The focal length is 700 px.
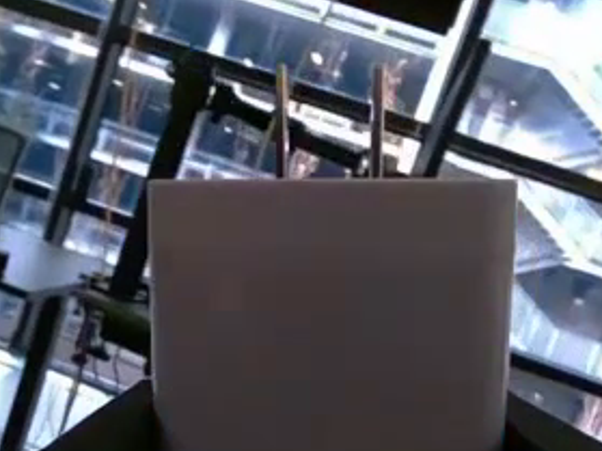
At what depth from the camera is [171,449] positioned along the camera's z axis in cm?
8.8

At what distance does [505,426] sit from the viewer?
89 millimetres

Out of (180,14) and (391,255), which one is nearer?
(391,255)

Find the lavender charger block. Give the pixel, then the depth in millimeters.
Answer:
[331, 383], 87 millimeters

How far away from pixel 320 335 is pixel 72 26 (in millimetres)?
3608

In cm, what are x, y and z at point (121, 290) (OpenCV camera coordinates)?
(-29.0, 10.5, 110.5)

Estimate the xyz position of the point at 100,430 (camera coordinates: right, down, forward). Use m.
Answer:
(-0.025, 0.025, 0.082)

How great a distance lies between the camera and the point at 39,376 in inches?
82.76

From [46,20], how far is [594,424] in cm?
317.3

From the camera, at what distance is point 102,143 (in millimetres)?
3366

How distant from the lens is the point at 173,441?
0.09 m

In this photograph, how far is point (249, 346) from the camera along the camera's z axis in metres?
0.09

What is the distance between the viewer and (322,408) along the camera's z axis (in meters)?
0.09

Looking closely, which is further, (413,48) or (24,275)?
(413,48)

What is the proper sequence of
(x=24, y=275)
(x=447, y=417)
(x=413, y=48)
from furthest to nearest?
(x=413, y=48) > (x=24, y=275) > (x=447, y=417)

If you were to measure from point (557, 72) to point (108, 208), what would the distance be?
211.7cm

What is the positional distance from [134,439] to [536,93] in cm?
329.1

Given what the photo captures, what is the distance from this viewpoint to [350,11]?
3.24m
